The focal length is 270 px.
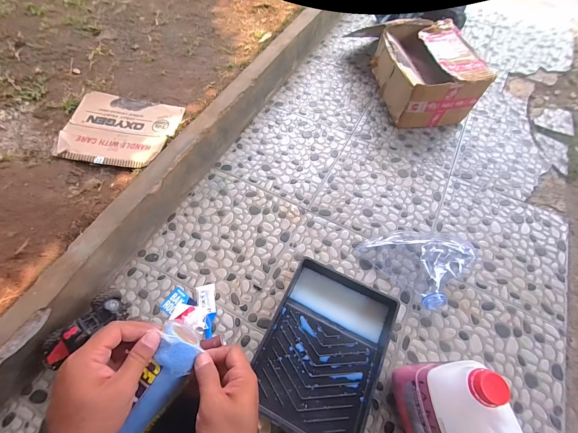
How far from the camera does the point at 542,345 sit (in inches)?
27.94

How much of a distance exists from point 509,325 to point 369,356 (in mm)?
410

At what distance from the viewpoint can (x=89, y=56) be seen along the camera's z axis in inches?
43.97

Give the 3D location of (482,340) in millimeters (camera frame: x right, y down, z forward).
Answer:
(519, 333, 714)

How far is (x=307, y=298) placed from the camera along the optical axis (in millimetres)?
751

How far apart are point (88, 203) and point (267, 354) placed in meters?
0.694

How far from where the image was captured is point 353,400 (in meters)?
0.618

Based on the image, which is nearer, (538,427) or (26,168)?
(538,427)

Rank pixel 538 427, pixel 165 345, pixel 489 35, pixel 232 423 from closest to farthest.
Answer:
1. pixel 232 423
2. pixel 165 345
3. pixel 538 427
4. pixel 489 35

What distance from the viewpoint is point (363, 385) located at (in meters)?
0.635

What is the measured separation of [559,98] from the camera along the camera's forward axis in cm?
121.9

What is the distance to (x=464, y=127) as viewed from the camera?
1.089 metres

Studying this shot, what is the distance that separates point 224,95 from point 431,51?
81.6 centimetres

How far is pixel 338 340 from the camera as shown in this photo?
68.5 cm

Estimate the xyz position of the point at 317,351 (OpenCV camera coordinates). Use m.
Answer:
(0.071, 0.339, 0.670)

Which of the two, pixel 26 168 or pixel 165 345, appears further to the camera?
pixel 26 168

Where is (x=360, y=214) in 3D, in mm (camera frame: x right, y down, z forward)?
(241, -5, 897)

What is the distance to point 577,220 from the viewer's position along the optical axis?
884 mm

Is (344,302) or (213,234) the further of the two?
(213,234)

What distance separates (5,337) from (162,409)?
1.801ft

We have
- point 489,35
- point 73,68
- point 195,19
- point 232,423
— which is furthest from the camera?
point 489,35

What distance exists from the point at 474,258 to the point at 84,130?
4.482 ft

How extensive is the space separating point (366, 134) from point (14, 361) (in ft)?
4.032
